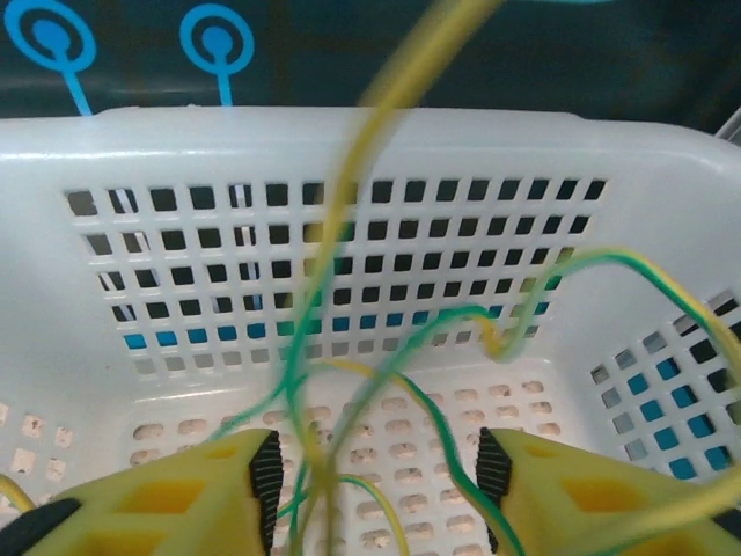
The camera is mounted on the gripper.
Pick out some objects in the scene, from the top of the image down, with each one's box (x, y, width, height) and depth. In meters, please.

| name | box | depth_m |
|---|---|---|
| yellow-green wire | [285, 0, 219, 539] | 0.116 |
| white plastic basket | [0, 108, 741, 448] | 0.136 |
| yellow-green wire | [277, 474, 133, 82] | 0.159 |

